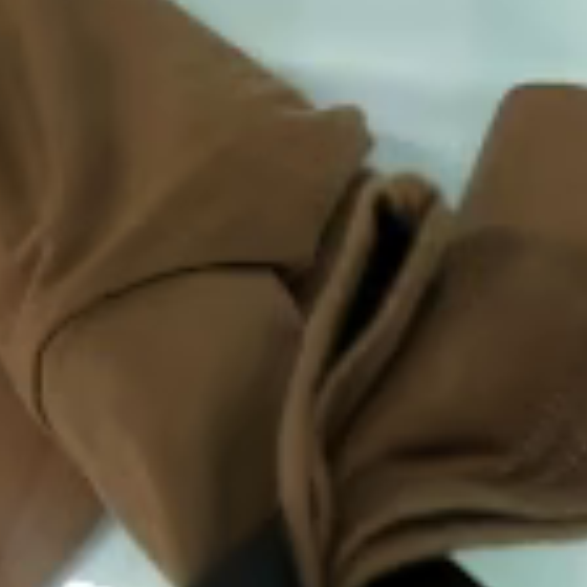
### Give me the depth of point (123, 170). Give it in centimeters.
24.8 centimeters

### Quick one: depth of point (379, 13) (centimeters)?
26.5 centimeters

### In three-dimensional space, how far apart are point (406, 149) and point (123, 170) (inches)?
2.6 inches

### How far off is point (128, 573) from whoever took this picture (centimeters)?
33.0 centimeters

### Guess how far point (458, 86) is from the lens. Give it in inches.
10.3 inches

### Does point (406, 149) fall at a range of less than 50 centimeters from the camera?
yes

